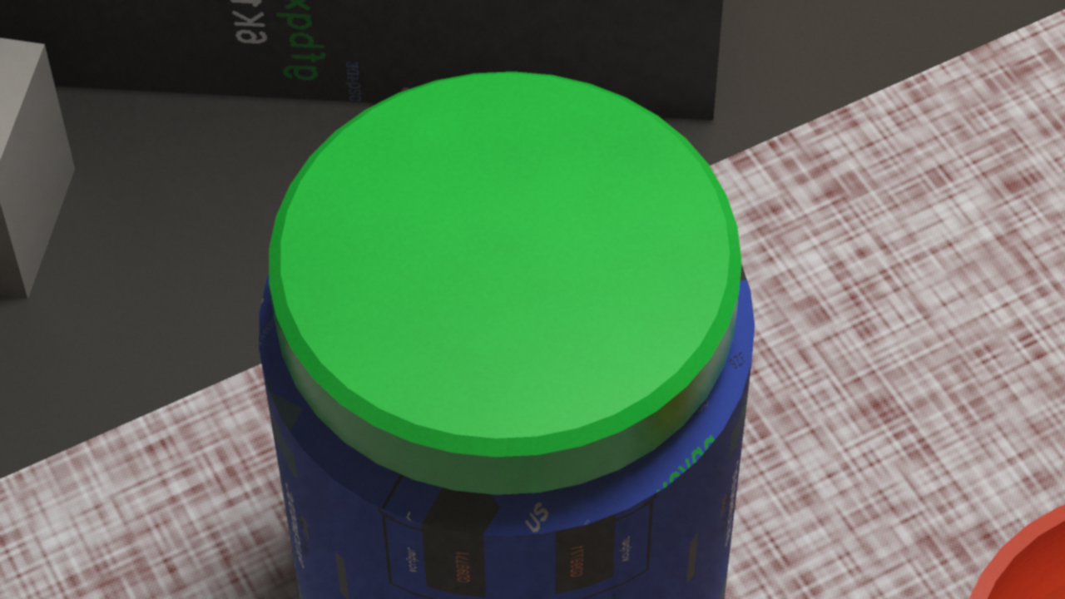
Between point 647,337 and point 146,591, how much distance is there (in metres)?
0.15

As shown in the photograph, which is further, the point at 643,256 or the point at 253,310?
the point at 253,310

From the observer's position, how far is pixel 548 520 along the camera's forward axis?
401mm

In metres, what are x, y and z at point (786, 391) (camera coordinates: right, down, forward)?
(0.051, 0.019, 0.530)

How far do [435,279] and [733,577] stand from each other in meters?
0.13

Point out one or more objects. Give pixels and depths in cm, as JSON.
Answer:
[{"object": "jar", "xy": [507, 350], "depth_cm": 39.7}]

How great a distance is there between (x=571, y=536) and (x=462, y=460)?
0.03 m

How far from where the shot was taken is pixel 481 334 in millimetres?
398

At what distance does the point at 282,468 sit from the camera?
435mm

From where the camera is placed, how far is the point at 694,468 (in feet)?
1.34

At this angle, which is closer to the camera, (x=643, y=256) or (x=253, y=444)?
(x=643, y=256)

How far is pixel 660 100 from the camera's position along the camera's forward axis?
56.6cm

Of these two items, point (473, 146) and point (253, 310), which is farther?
point (253, 310)

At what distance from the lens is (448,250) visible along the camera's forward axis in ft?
1.34

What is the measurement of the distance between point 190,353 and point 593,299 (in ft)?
0.52

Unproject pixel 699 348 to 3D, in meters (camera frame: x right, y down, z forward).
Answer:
(0.025, 0.007, 0.397)

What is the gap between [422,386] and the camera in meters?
0.39

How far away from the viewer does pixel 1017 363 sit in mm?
533
